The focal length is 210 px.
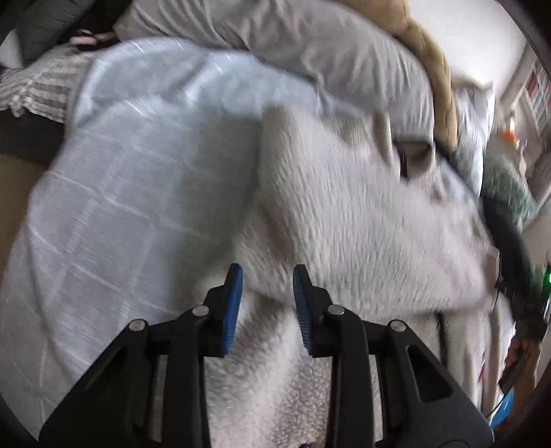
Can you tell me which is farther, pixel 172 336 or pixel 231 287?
pixel 231 287

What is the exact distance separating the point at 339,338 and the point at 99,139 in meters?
0.284

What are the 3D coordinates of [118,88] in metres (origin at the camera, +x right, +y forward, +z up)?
(-0.241, 0.229, 0.211)

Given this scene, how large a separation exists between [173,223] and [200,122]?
151 millimetres

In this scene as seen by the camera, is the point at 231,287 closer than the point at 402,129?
Yes

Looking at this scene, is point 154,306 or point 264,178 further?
point 264,178

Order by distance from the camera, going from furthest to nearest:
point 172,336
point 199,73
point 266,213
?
point 199,73 → point 266,213 → point 172,336

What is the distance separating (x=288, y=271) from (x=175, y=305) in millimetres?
83

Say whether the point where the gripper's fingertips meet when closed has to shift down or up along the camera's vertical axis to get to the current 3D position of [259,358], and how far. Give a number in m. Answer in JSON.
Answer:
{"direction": "down", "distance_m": 0.049}

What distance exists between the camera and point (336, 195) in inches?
6.67

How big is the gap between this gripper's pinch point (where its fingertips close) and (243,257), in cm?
2.1

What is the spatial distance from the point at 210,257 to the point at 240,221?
1.70 inches

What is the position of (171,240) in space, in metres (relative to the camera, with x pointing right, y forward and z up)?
(-0.076, 0.156, -0.017)

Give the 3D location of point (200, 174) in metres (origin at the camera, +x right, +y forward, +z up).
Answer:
(-0.066, 0.200, 0.044)

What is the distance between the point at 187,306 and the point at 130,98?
0.306 meters

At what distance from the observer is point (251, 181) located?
213 millimetres

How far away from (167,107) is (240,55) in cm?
20.2

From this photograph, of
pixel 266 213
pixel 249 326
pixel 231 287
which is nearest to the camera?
pixel 231 287

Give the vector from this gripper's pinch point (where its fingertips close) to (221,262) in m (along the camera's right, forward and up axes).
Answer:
(-0.034, 0.024, 0.002)

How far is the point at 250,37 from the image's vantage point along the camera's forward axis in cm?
30.2

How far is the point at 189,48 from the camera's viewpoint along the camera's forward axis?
0.954 feet

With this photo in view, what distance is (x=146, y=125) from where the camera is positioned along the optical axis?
0.211 metres

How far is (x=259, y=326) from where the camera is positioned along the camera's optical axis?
0.399ft

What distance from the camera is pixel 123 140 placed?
0.189m

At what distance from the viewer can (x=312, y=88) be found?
0.339 meters

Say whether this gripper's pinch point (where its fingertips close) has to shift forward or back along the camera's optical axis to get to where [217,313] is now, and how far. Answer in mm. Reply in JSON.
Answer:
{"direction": "back", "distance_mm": 53}

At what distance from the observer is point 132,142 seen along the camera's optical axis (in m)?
0.192
